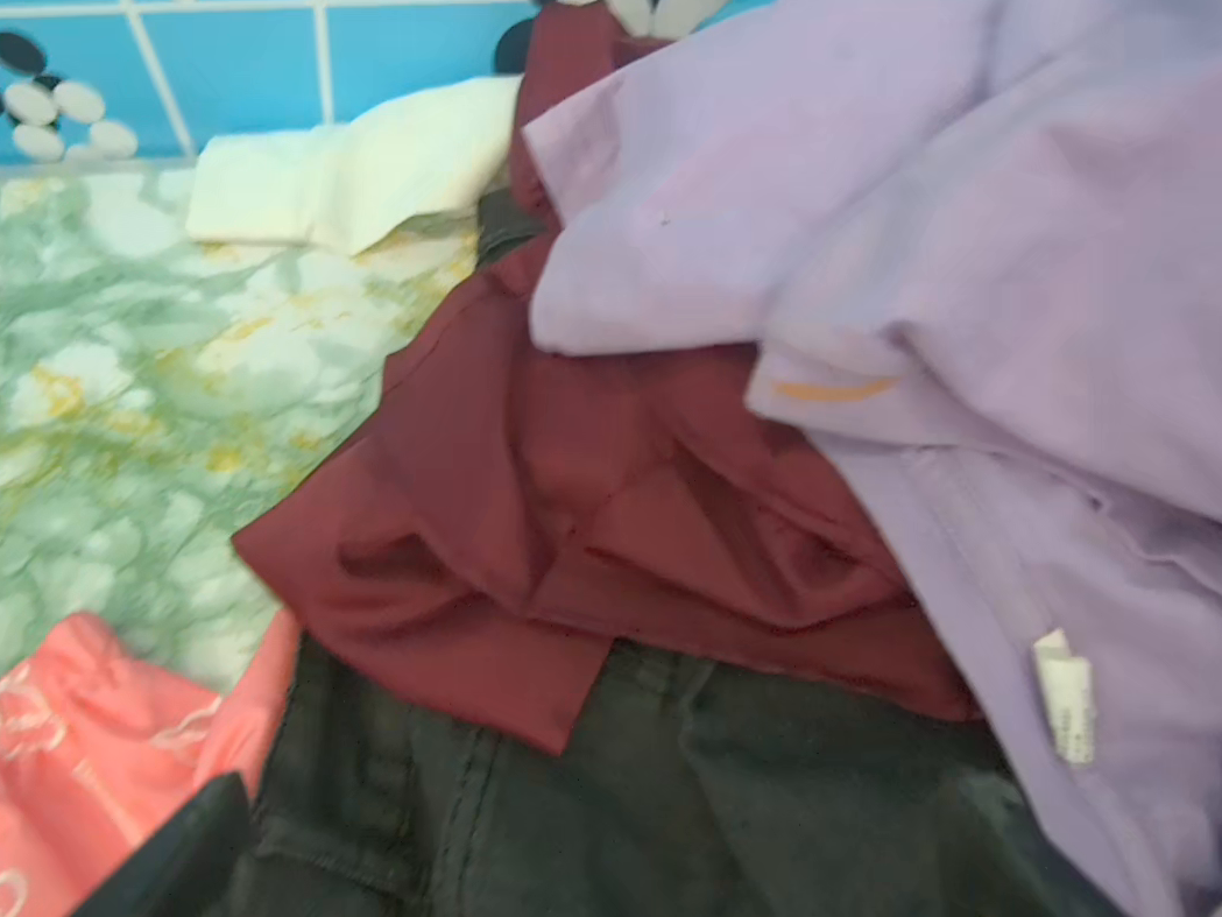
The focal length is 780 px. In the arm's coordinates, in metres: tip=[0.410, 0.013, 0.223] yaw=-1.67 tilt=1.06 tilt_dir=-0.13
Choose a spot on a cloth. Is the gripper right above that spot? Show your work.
Cloth: pixel (619, 873)
Where the gripper would land: (551, 878)
Gap right in the picture ≈ 0.020 m
Gap up in the picture ≈ 0.002 m
Picture right, in the arm's axes = (cos(yaw), sin(yaw)) = (cos(-1.67), sin(-1.67)) = (-0.099, -0.995)
Picture up, in the arm's axes = (-sin(yaw), cos(yaw)) = (0.995, -0.099)
Move = gap right × picture right + gap up × picture up = 0.020 × (-0.099, -0.995) + 0.002 × (0.995, -0.099) = (0.000, -0.020) m
Target = tip + move = (0.410, 0.013) + (0.000, -0.020) = (0.410, -0.007) m
Length of the move = √(0.000² + (-0.020)²) = 0.02000 m
Lined up (within 0.02 m)? 0.02000 ≥ 0.02, so no
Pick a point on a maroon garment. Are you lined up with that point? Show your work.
Maroon garment: pixel (572, 535)
Where the gripper would land: (551, 878)
Gap right in the picture ≈ 0.005 m
Gap up in the picture ≈ 0.087 m
Picture right, in the arm's axes = (cos(yaw), sin(yaw)) = (cos(-1.67), sin(-1.67)) = (-0.099, -0.995)
Picture up, in the arm's axes = (-sin(yaw), cos(yaw)) = (0.995, -0.099)
Move = gap right × picture right + gap up × picture up = 0.005 × (-0.099, -0.995) + 0.087 × (0.995, -0.099) = (0.086, -0.014) m
Target = tip + move = (0.410, 0.013) + (0.086, -0.014) = (0.496, -0.001) m
Length of the move = √(0.086² + (-0.014)²) = 0.087 m
Lined up (within 0.02 m)? 0.087 ≥ 0.02, so no
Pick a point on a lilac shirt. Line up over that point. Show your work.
Lilac shirt: pixel (1106, 267)
Where the gripper would land: (551, 878)
Gap right in the picture ≈ 0.121 m
Gap up in the picture ≈ 0.107 m
Picture right, in the arm's axes = (cos(yaw), sin(yaw)) = (cos(-1.67), sin(-1.67)) = (-0.099, -0.995)
Picture up, in the arm's axes = (-sin(yaw), cos(yaw)) = (0.995, -0.099)
Move = gap right × picture right + gap up × picture up = 0.121 × (-0.099, -0.995) + 0.107 × (0.995, -0.099) = (0.094, -0.131) m
Target = tip + move = (0.410, 0.013) + (0.094, -0.131) = (0.504, -0.118) m
Length of the move = √(0.094² + (-0.131)²) = 0.161 m
Lined up before the move (within 0.02 m)? 0.161 ≥ 0.02, so no
